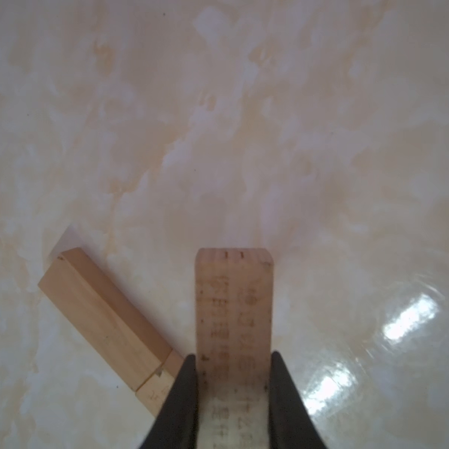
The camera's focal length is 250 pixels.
**I'm curious how long the plain wood building block @ (121, 334) is. Reply in plain English.**
It's about 0.075 m long.

**How far does the plain wood building block @ (121, 334) lie from the point of view of this shot? Reply in plain English.**
0.129 m, roughly.

